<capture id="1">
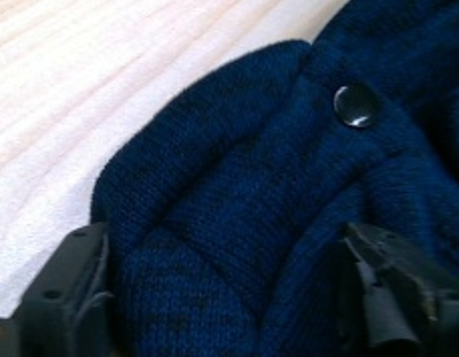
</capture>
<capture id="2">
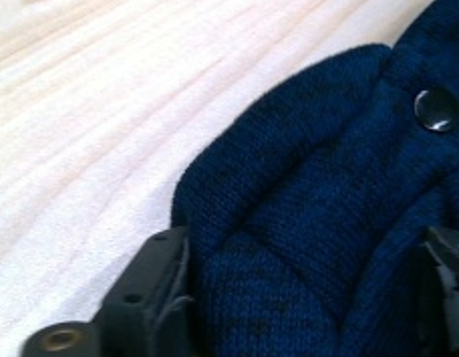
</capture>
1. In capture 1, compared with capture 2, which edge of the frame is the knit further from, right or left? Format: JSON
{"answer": "right"}
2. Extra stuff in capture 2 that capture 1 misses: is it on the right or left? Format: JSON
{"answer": "left"}
